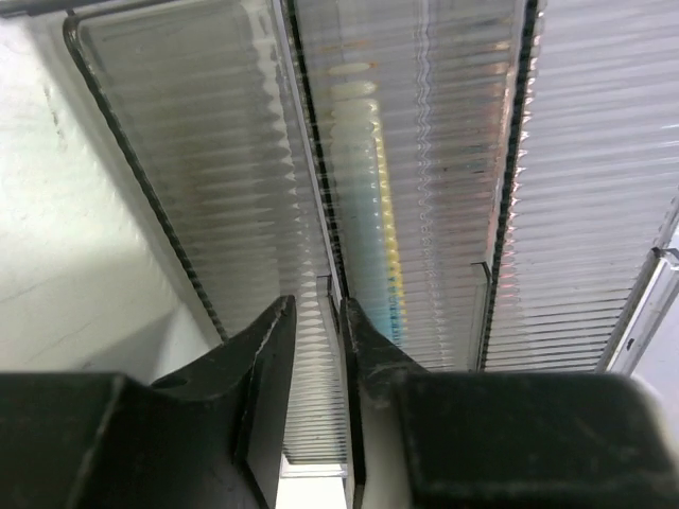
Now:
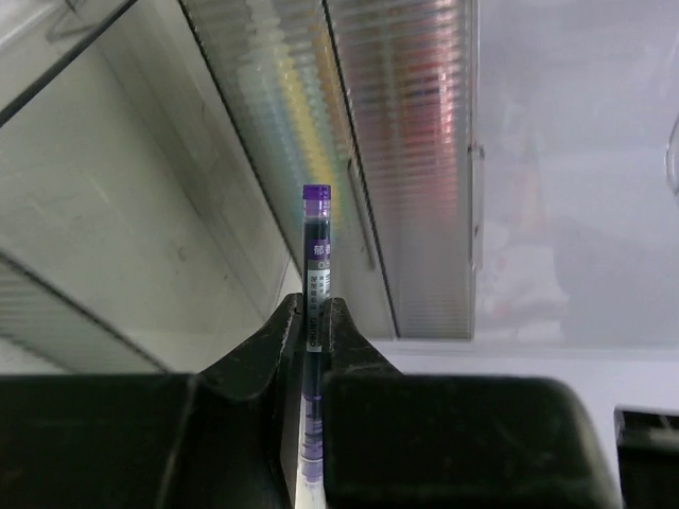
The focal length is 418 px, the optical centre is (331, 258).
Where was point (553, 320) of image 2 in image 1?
hidden
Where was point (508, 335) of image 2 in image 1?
hidden
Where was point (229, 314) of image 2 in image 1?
hidden
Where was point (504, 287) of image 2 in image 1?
hidden
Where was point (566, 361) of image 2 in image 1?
hidden
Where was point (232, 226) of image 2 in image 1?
hidden
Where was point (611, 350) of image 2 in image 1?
hidden
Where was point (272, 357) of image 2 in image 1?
on the gripper
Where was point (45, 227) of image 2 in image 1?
hidden
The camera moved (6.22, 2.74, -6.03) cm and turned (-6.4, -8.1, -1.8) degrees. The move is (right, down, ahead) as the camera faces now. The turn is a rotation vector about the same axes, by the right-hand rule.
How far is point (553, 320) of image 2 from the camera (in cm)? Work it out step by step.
Match in image 1: hidden, so can't triangulate
Depth ≈ 52.9 cm
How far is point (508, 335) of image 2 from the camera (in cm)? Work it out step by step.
Match in image 1: hidden, so can't triangulate
Depth ≈ 55.5 cm
